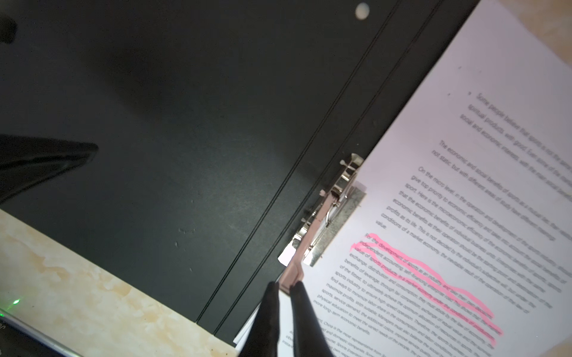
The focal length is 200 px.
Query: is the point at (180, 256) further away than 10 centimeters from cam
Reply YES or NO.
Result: YES.
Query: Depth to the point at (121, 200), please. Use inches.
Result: Around 6.4 inches.
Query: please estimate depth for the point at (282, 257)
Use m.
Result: 0.163 meters, roughly.
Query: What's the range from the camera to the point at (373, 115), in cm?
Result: Depth: 13.1 centimeters.
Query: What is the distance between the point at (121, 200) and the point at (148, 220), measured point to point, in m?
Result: The distance is about 0.026 meters.
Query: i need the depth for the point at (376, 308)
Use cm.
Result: Looks like 16.9 centimeters.
